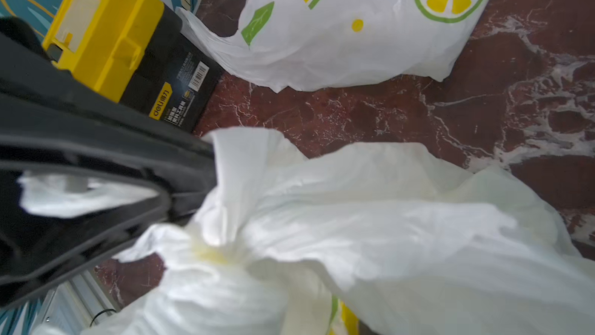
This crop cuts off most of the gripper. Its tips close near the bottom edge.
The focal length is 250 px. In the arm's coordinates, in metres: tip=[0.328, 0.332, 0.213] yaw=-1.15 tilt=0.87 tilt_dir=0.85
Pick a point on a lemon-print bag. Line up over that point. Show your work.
Lemon-print bag: at (351, 17)
Going straight down, the gripper lands at: (378, 280)
Gap right in the image ~ 0.008 m (measured parallel to the ground, though from here the point appears left of the landing spot)
Gap up in the image ~ 0.229 m
Image right, in the arm's axes = (cos(yaw), sin(yaw)) = (cos(-1.15), sin(-1.15)) = (0.408, -0.913)
Image up, in the arm's axes = (-sin(yaw), cos(yaw)) = (0.913, 0.408)
Move = gap right * image right + gap up * image up = 0.008 * (0.408, -0.913) + 0.229 * (0.913, 0.408) = (0.212, 0.086) m
Goal = tip + move = (0.328, 0.332) + (0.212, 0.086) = (0.540, 0.418) m
Distance to move = sqrt(0.212**2 + 0.086**2) = 0.229 m
Lined up before moving (within 0.02 m)? 0.229 >= 0.02, so no
